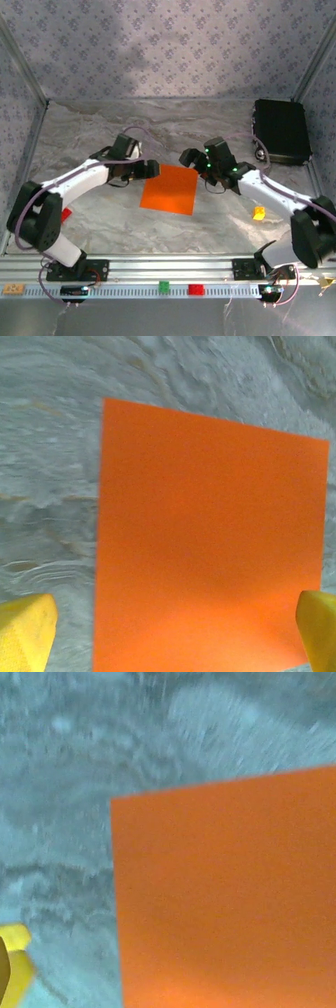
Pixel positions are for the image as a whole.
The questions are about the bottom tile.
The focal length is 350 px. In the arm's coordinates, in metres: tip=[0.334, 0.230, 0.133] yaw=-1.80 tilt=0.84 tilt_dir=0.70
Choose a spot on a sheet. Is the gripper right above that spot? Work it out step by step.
Sheet: at (248, 899)
Where the gripper would land: (331, 888)
Gap right in the picture ≈ -0.048 m
Gap up in the picture ≈ -0.012 m
Picture right, in the arm's axes = (cos(yaw), sin(yaw)) = (cos(-1.80), sin(-1.80)) = (-0.227, -0.974)
Picture up, in the arm's axes = (-sin(yaw), cos(yaw)) = (0.974, -0.227)
Move = gap right × picture right + gap up × picture up = -0.048 × (-0.227, -0.974) + (-0.012) × (0.974, -0.227) = (-0.001, 0.049) m
Goal = tip + move = (0.334, 0.230) + (-0.001, 0.049) = (0.333, 0.279) m
Length of the move = √((-0.001)² + 0.049²) = 0.049 m
Lined up (within 0.02 m)? 0.049 ≥ 0.02, so no
